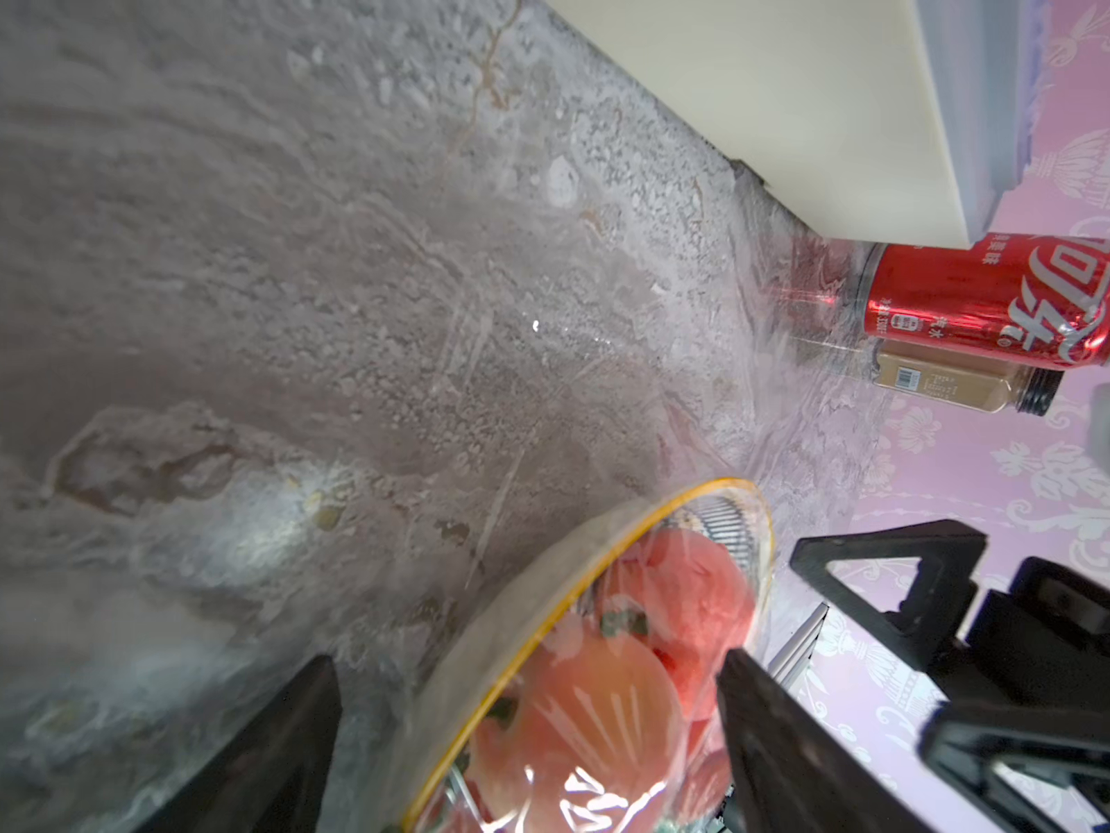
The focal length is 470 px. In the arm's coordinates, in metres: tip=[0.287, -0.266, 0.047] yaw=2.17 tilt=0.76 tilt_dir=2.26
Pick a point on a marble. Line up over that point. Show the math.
Marble: pixel (325, 290)
Going straight down, the gripper lands at: (438, 581)
Offset right in the picture ≈ -0.016 m
Offset up in the picture ≈ 0.069 m
Picture right, in the arm's axes = (cos(yaw), sin(yaw)) = (cos(2.17), sin(2.17)) = (-0.564, 0.826)
Picture up, in the arm's axes = (-sin(yaw), cos(yaw)) = (-0.826, -0.564)
Move = offset right · picture right + offset up · picture up = -0.016 · (-0.564, 0.826) + 0.069 · (-0.826, -0.564) = (-0.048, -0.052) m
New position = tip + move = (0.287, -0.266) + (-0.048, -0.052) = (0.239, -0.318) m
Distance to move = √((-0.048)² + (-0.052)²) = 0.071 m
Lined up before moving (within 0.02 m)? 0.071 ≥ 0.02, so no
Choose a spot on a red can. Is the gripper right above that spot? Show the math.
Red can: pixel (1029, 299)
Going straight down, the gripper lands at: (438, 581)
Offset right in the picture ≈ 0.311 m
Offset up in the picture ≈ 0.036 m
Picture right, in the arm's axes = (cos(yaw), sin(yaw)) = (cos(2.17), sin(2.17)) = (-0.564, 0.826)
Picture up, in the arm's axes = (-sin(yaw), cos(yaw)) = (-0.826, -0.564)
Move = offset right · picture right + offset up · picture up = 0.311 · (-0.564, 0.826) + 0.036 · (-0.826, -0.564) = (-0.205, 0.237) m
New position = tip + move = (0.287, -0.266) + (-0.205, 0.237) = (0.082, -0.029) m
Distance to move = √((-0.205)² + 0.237²) = 0.313 m
Lined up (within 0.02 m)? 0.313 ≥ 0.02, so no
